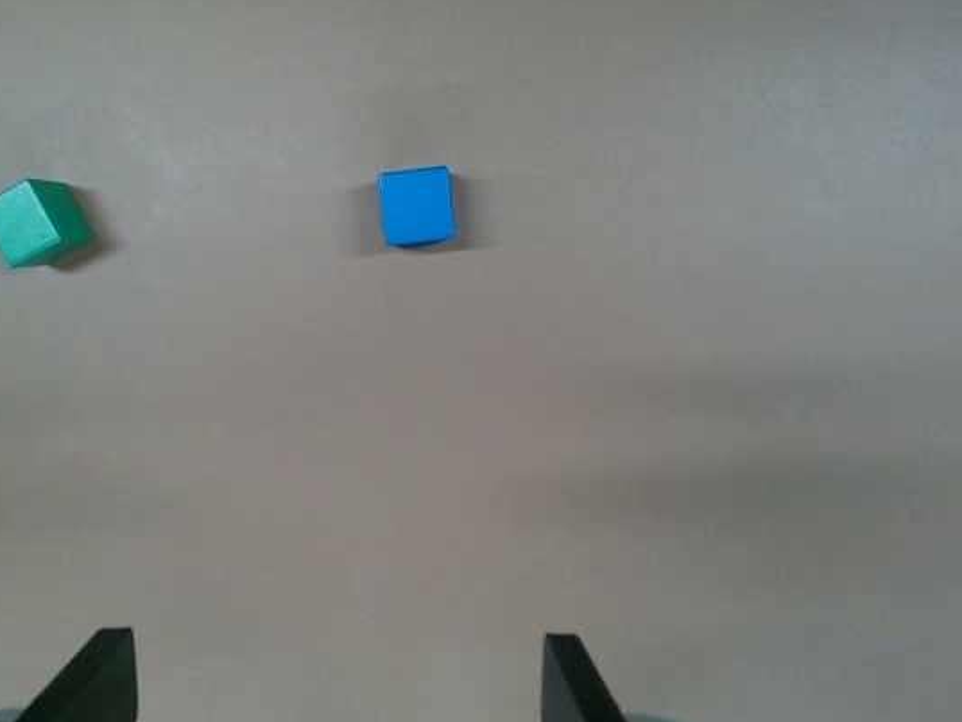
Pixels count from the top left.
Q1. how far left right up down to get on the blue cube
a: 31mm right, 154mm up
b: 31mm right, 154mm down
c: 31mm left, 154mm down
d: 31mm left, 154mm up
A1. a: 31mm right, 154mm up

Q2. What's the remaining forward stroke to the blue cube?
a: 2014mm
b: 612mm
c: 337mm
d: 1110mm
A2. c: 337mm

